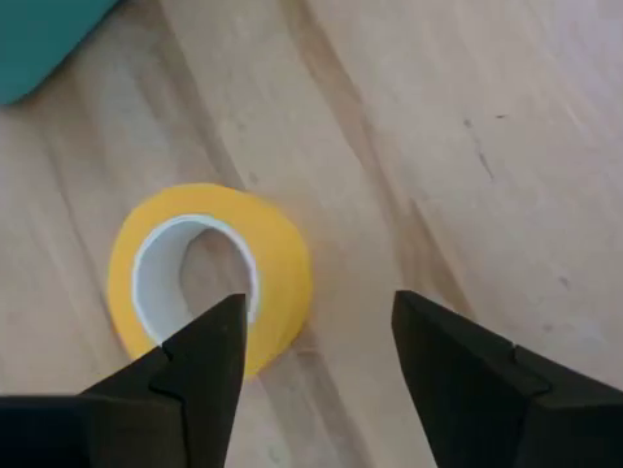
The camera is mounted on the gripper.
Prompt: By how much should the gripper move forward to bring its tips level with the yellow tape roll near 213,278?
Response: Around 1.4 inches forward.

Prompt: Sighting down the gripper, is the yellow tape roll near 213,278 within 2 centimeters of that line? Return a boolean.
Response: False

